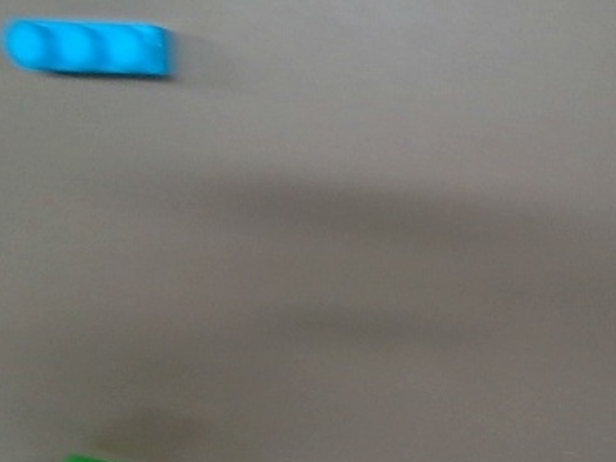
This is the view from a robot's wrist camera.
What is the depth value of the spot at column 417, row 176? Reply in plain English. 49.8 cm.
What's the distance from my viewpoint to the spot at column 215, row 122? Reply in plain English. Its depth is about 49.9 cm.
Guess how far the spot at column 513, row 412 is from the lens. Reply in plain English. It's 54.1 cm away.
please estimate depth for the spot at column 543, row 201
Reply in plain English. It's about 49.6 cm away.
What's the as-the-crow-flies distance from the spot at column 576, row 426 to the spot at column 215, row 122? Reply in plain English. It's about 39.9 cm.
